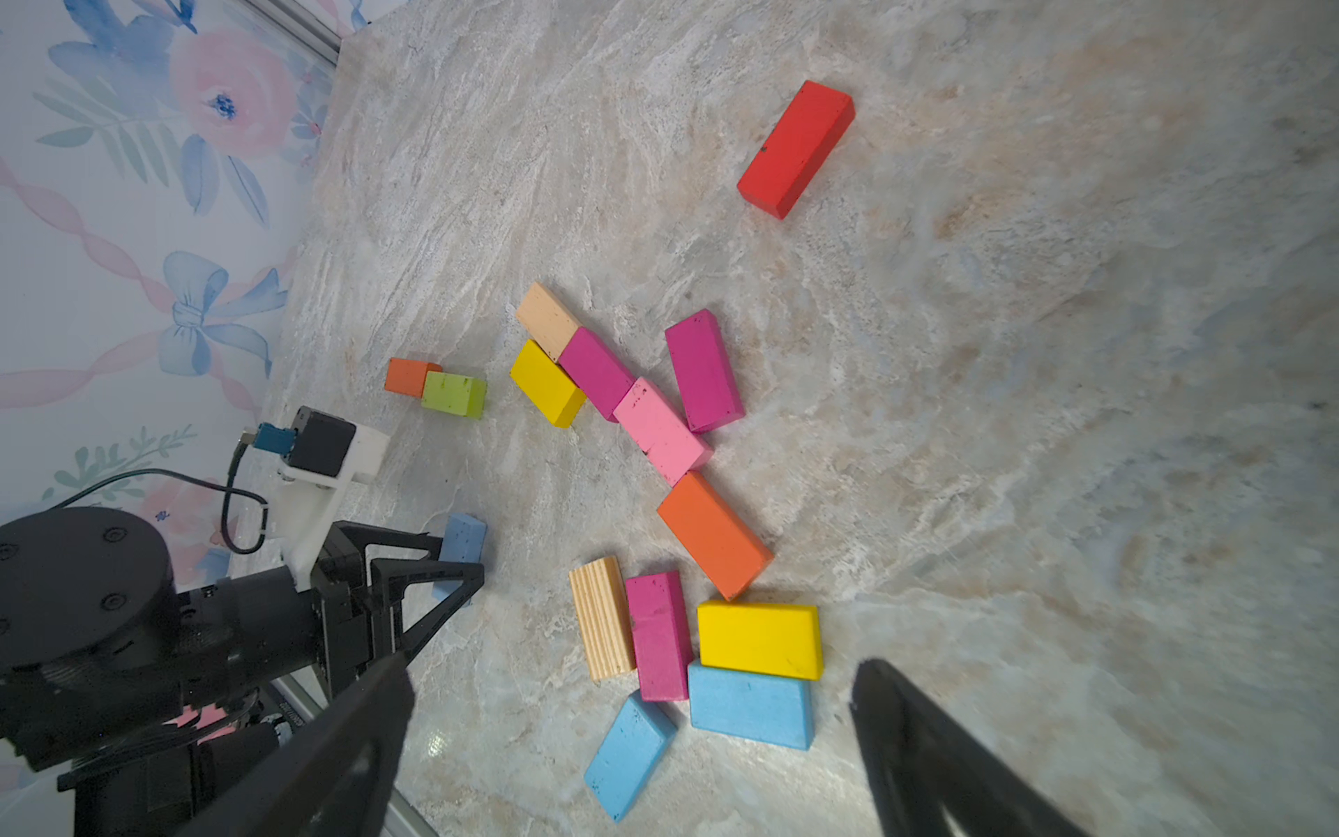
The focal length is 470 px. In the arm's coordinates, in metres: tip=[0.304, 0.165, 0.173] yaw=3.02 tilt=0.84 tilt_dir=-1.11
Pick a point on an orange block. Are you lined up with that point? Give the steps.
Orange block: pixel (409, 377)
Spot straight below the gripper: (815, 592)
Gap right in the image ≈ -0.329 m
Gap up in the image ≈ 0.145 m
Image right, in the arm's axes = (cos(yaw), sin(yaw)) = (cos(3.02), sin(3.02)) = (-0.993, 0.121)
Image up, in the arm's axes = (-sin(yaw), cos(yaw)) = (-0.121, -0.993)
Move = gap right · image right + gap up · image up = -0.329 · (-0.993, 0.121) + 0.145 · (-0.121, -0.993) = (0.309, -0.184) m
Goal = tip + move = (0.304, 0.165) + (0.309, -0.184) = (0.613, -0.019) m
Distance to move = √(0.309² + (-0.184)²) = 0.360 m
Lined up (within 0.02 m)? 0.360 ≥ 0.02, so no
